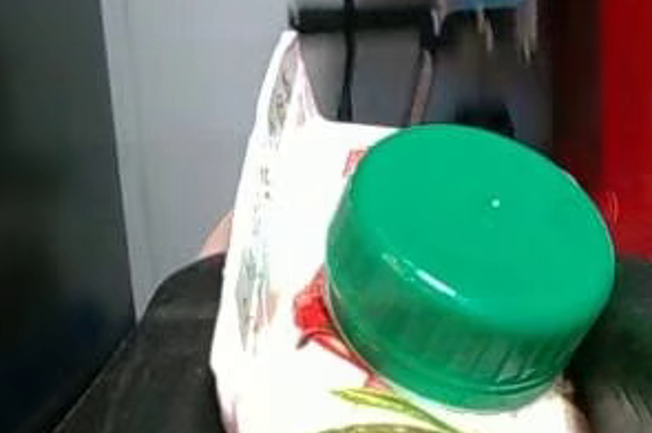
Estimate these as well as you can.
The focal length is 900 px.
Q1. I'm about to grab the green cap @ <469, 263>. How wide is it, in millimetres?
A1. I'd estimate 24 mm.

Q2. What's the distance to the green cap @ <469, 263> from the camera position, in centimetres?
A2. About 7.6 cm from the camera.

